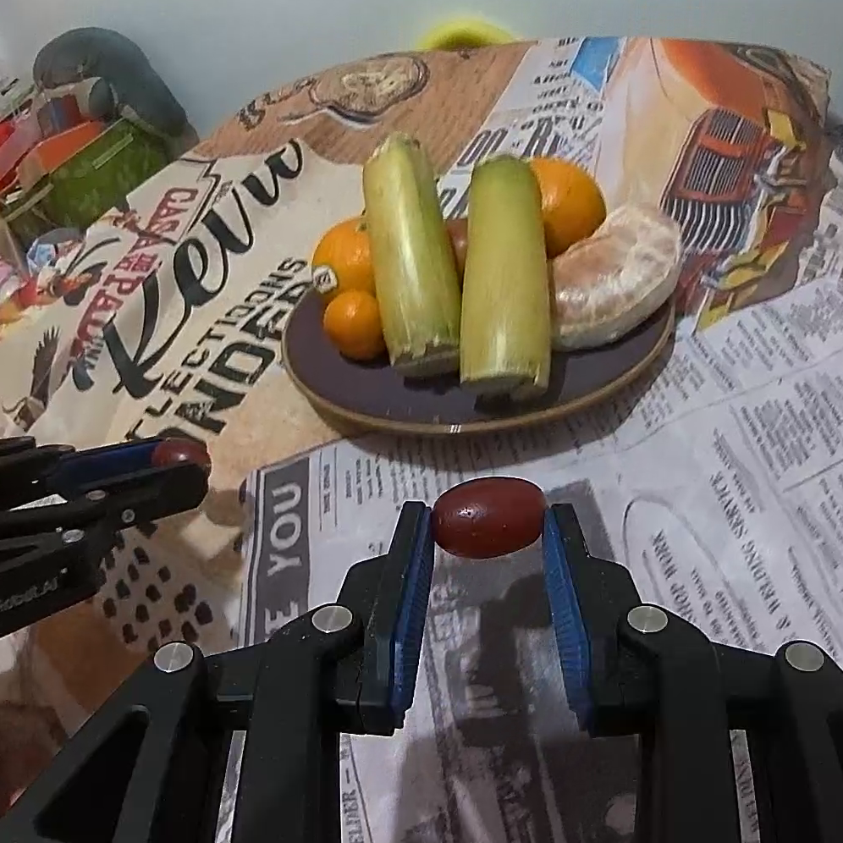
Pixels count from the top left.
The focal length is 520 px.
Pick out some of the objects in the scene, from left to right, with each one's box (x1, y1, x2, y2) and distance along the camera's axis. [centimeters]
- green box: [44, 119, 170, 230], 110.8 cm
- dark round plate: [284, 290, 674, 434], 22.6 cm
- orange fruit: [311, 217, 374, 302], 25.0 cm
- orange fruit: [322, 289, 386, 361], 23.5 cm
- green sugarcane piece: [362, 134, 460, 377], 21.3 cm
- green sugarcane piece: [460, 156, 551, 400], 19.2 cm
- orange fruit: [529, 157, 606, 257], 25.9 cm
- peeled citrus fruit: [550, 204, 682, 350], 22.0 cm

